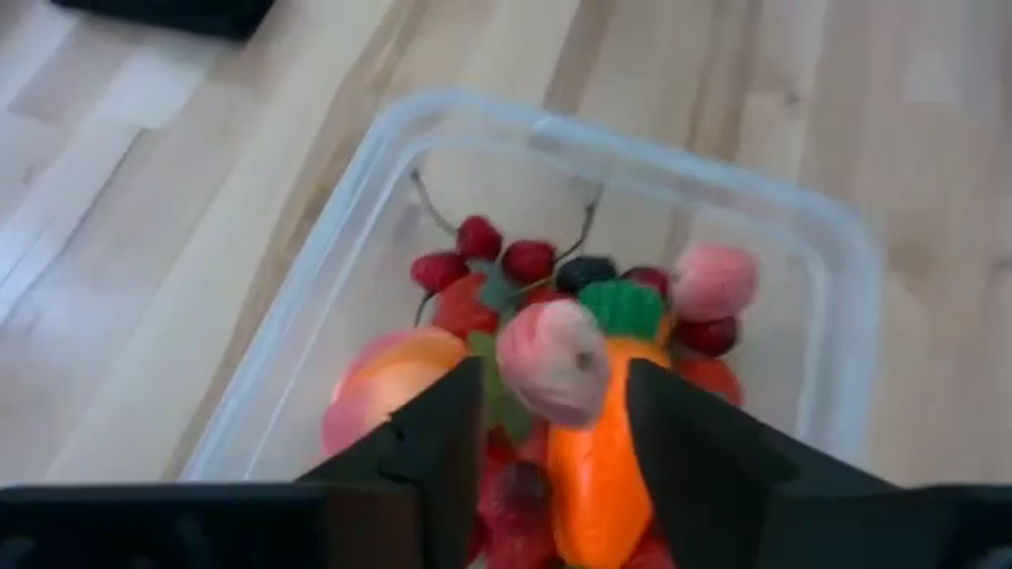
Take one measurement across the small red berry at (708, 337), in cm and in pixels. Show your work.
Actual size ≈ 2.2 cm
Endpoints: (677, 341), (737, 335)
Apparent size = √((737 - 677)² + (341 - 335)²) = 60 px
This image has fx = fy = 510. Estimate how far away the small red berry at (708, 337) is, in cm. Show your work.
Distance from the camera = focal length × actual size / apparent size = 510 × 2.2 / 60 = 18.7 cm
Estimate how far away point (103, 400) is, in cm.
21.5
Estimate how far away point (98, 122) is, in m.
0.256
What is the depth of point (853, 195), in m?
0.240
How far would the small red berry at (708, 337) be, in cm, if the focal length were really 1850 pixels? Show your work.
Distance from the camera = focal length × actual size / apparent size = 1850 × 2.2 / 60 = 67.8 cm
